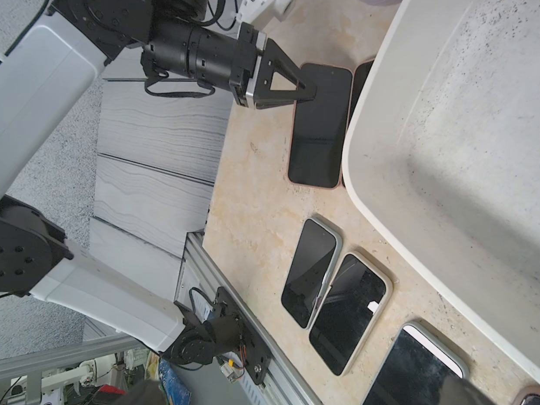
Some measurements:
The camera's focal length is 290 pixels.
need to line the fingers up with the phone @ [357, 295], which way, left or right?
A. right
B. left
A
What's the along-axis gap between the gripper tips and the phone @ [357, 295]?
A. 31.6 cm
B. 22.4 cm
B
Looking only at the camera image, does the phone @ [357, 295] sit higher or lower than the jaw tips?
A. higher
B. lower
A
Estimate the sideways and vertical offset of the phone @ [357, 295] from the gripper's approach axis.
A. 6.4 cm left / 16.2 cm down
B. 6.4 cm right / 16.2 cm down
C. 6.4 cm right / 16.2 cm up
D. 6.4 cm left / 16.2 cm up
B
